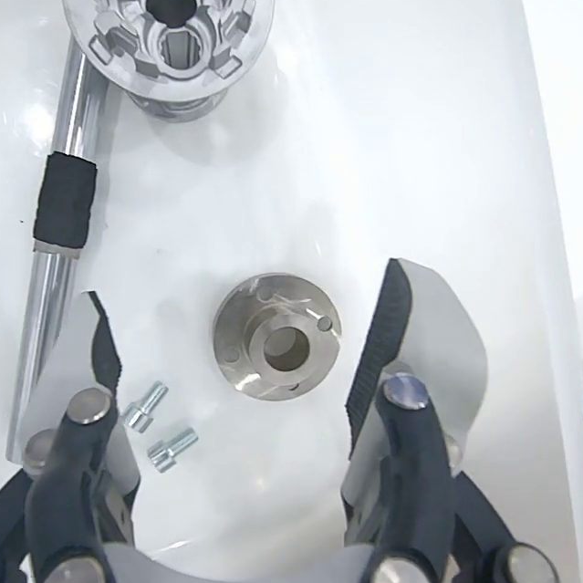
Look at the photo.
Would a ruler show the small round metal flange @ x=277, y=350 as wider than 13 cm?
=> No
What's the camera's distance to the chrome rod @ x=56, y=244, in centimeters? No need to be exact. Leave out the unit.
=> 17
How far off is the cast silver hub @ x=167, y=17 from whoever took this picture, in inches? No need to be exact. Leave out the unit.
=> 5
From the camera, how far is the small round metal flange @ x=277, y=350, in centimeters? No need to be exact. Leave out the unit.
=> 19
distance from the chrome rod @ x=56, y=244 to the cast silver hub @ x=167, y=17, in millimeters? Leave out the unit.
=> 91
